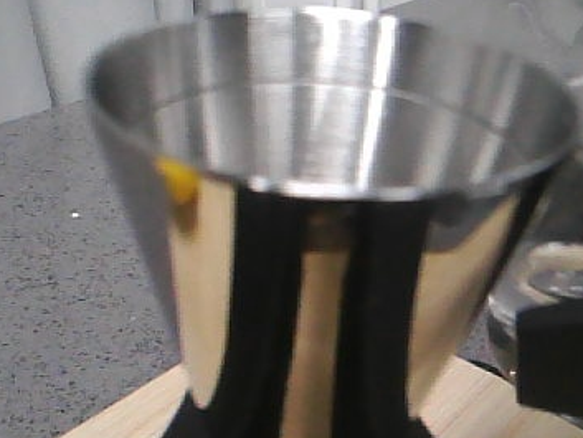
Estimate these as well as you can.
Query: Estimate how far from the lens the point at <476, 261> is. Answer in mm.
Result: 68 mm.
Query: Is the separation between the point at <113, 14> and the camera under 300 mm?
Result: No.
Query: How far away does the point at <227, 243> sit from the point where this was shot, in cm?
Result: 6.4 cm.
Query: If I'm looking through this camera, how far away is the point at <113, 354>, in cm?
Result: 35.6 cm.
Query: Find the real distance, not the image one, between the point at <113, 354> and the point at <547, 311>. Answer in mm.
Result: 245 mm.
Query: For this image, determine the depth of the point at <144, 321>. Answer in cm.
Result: 37.9 cm.
